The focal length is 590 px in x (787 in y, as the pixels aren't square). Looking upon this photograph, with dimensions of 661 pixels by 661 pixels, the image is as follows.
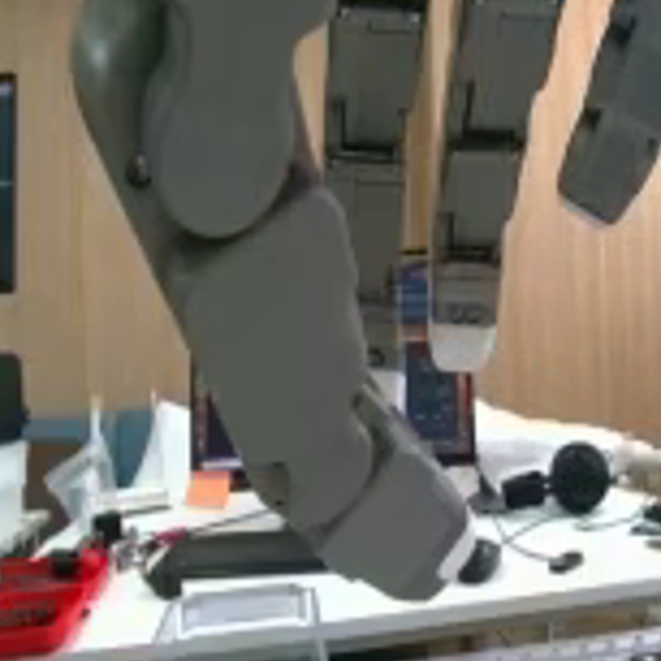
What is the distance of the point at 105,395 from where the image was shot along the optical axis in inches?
105.65

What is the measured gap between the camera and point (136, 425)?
8.153 feet

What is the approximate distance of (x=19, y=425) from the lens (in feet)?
4.099

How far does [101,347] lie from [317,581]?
2102mm

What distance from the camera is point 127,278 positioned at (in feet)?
8.931

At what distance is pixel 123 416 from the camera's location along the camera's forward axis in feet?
8.274

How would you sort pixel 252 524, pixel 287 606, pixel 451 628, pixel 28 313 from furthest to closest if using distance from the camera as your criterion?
pixel 28 313
pixel 252 524
pixel 451 628
pixel 287 606

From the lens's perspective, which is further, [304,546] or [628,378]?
[628,378]

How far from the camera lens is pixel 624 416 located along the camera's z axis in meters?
2.795

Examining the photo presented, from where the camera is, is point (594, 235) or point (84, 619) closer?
point (84, 619)

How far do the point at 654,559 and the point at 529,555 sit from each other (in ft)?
0.590

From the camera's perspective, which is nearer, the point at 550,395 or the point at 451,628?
the point at 451,628

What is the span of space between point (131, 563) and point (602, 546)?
0.757 m

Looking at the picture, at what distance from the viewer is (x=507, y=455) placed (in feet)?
3.919

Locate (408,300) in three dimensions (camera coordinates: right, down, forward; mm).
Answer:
(153, -44, 1154)

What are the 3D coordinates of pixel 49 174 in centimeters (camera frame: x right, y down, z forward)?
(-124.9, -52.2, 271.3)

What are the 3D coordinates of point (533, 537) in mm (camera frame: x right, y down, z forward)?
(342, 263, 972)

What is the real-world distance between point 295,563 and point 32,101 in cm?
245.5

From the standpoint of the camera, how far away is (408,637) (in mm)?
754

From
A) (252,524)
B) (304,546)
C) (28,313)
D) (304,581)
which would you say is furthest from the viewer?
(28,313)

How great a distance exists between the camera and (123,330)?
2708 mm

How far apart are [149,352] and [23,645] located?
6.877 feet

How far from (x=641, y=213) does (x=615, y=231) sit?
16.9 centimetres
